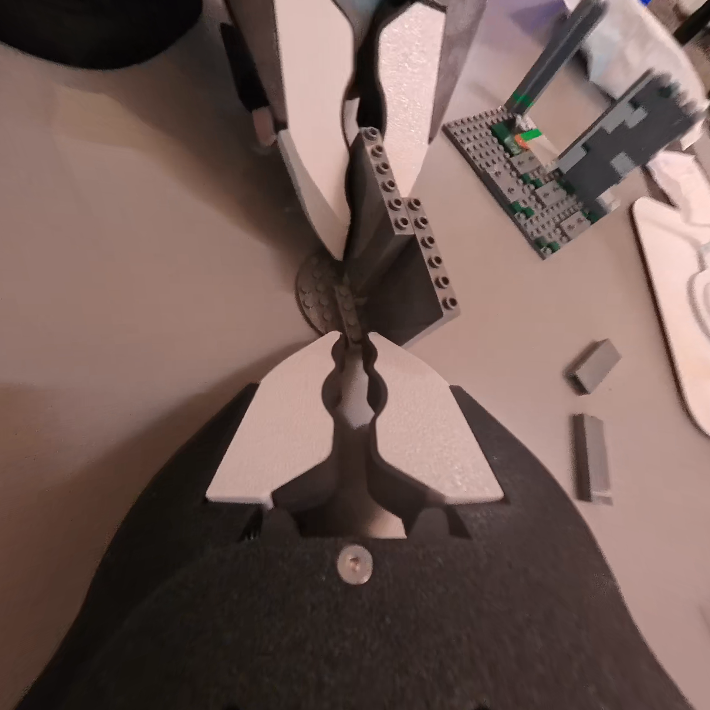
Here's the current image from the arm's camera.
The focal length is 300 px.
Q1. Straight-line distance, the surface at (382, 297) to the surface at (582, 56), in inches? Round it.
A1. roughly 18 inches

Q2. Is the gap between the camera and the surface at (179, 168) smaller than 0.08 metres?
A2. No.

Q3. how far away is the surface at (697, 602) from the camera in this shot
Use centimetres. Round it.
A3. It's about 18 centimetres away.

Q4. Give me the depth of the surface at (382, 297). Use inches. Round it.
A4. 5 inches.

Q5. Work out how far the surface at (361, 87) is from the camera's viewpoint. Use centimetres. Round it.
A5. I'd say 13 centimetres.

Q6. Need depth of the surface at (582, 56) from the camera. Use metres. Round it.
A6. Looks like 0.35 metres.

